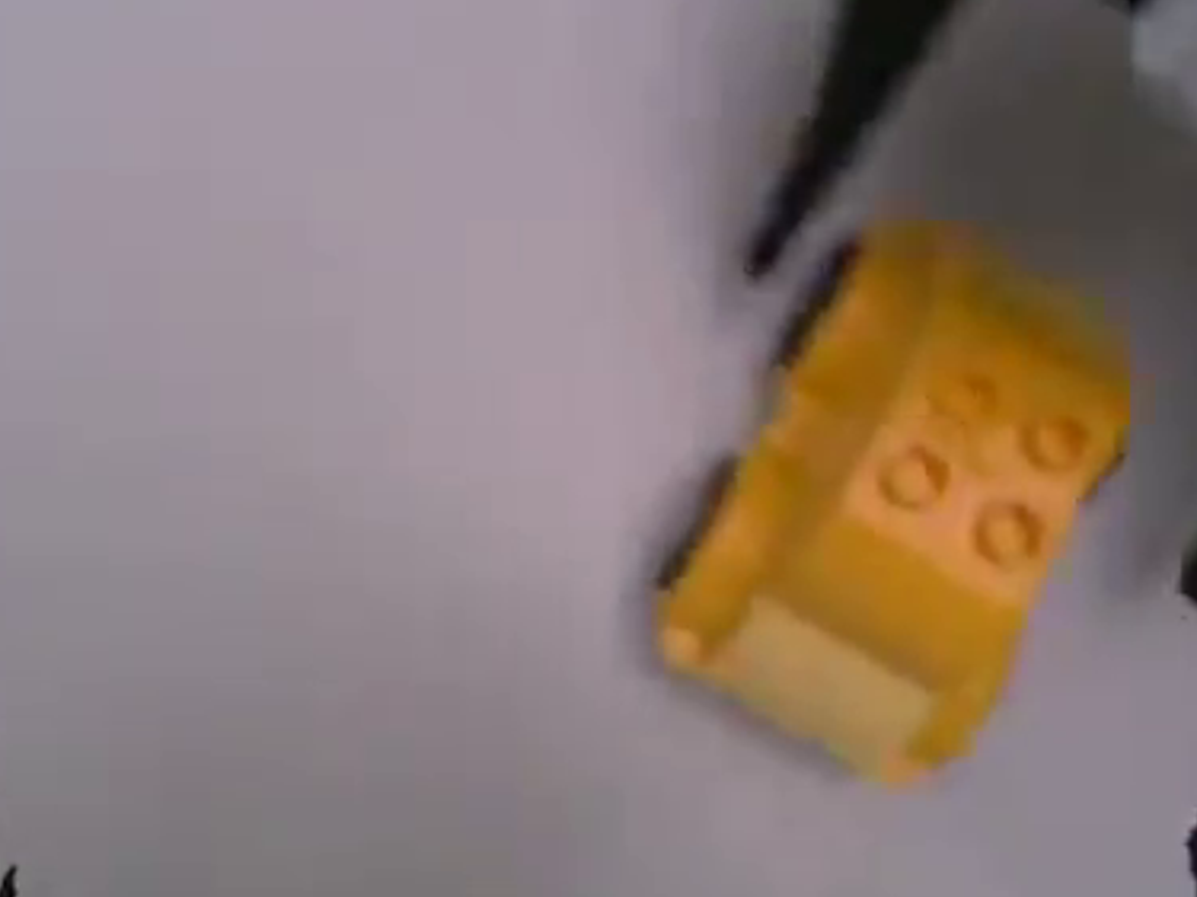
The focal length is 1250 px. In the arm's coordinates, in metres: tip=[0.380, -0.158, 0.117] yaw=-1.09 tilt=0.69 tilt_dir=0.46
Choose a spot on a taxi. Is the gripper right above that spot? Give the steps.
Taxi: at (904, 483)
Where the gripper would land: (587, 744)
Error right in the image ≈ 0.055 m
Error up in the image ≈ 0.045 m
Image right, in the arm's axes = (cos(yaw), sin(yaw)) = (cos(-1.09), sin(-1.09)) = (0.462, -0.887)
Image up, in the arm's axes = (-sin(yaw), cos(yaw)) = (0.887, 0.462)
Move = error right · image right + error up · image up = 0.055 · (0.462, -0.887) + 0.045 · (0.887, 0.462) = (0.065, -0.028) m
Goal = tip + move = (0.380, -0.158) + (0.065, -0.028) = (0.445, -0.186) m
Length of the move = √(0.065² + (-0.028)²) = 0.071 m
Lined up (within 0.02 m)? 0.071 ≥ 0.02, so no
